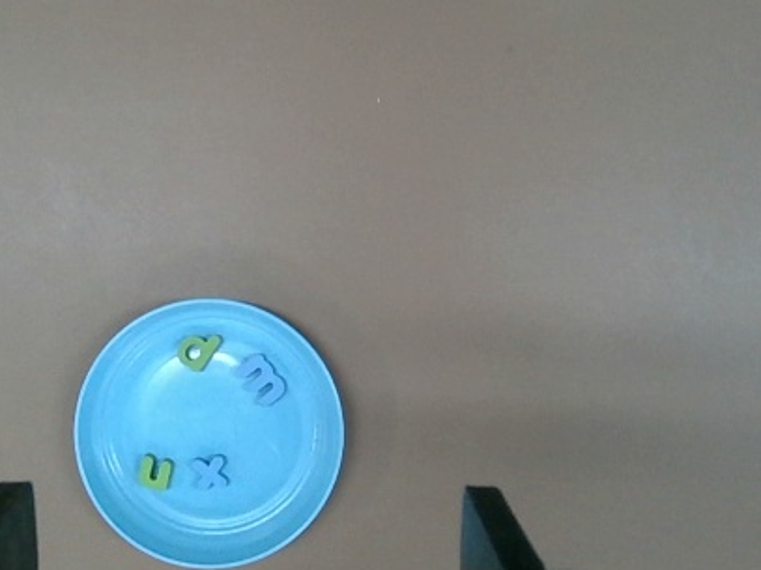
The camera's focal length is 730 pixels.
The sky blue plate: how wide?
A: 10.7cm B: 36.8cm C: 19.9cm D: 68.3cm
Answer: C
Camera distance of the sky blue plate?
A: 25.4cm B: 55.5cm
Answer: B
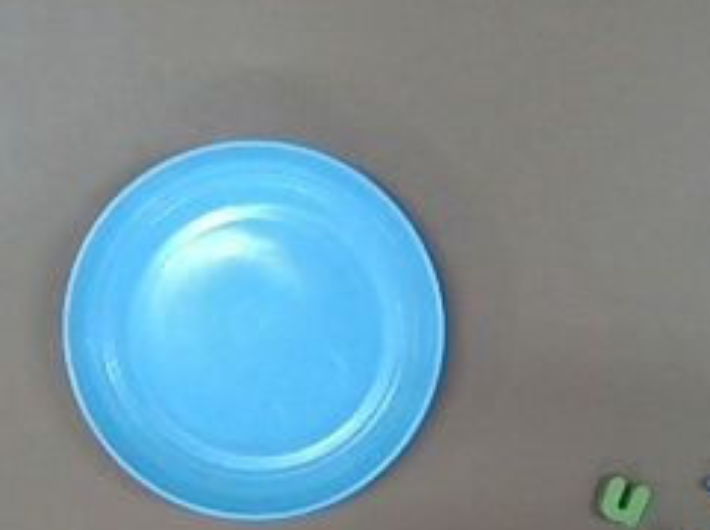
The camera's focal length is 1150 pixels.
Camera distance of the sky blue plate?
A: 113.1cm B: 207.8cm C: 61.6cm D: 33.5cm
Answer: C
